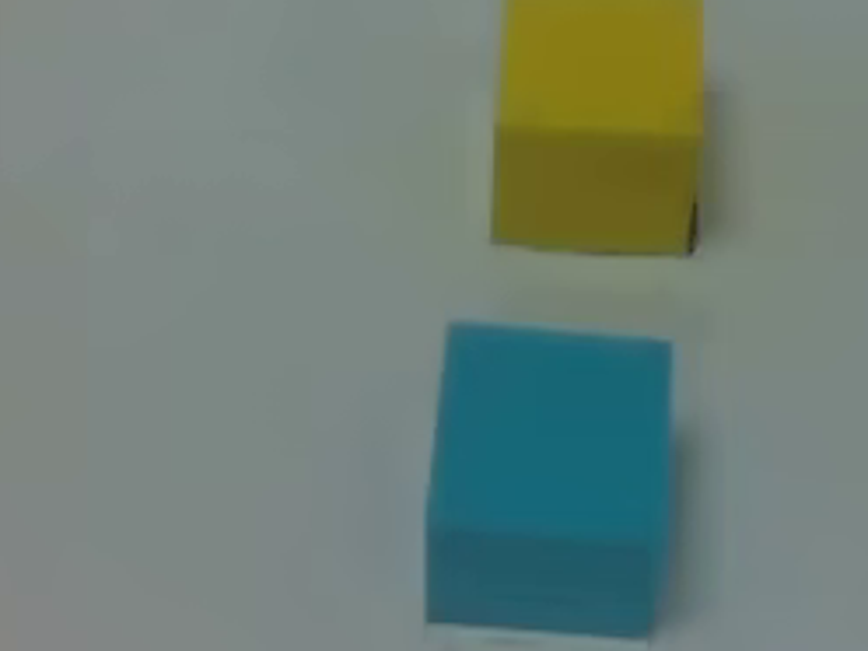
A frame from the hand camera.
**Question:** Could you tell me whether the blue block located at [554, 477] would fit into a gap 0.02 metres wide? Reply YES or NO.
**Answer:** NO.

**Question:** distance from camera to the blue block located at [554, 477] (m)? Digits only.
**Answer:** 0.368

